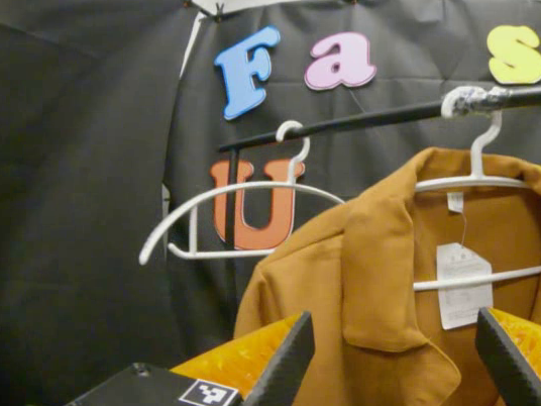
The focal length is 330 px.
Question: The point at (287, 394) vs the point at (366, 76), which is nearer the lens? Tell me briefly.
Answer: The point at (287, 394), I think.

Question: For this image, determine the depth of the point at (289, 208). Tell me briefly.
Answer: 845 mm from the camera.

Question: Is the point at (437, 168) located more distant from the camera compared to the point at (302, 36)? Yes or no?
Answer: No.

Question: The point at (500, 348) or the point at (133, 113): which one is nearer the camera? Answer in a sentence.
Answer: The point at (500, 348) is closer to the camera.

